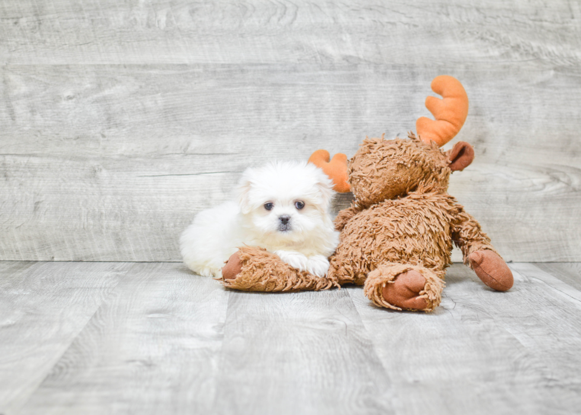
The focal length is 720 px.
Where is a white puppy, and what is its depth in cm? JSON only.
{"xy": [267, 221], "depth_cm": 95.5}
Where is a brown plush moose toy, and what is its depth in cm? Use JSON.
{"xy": [393, 218], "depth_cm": 97.9}
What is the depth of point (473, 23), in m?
1.13
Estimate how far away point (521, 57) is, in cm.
114.1
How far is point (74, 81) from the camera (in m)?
1.12
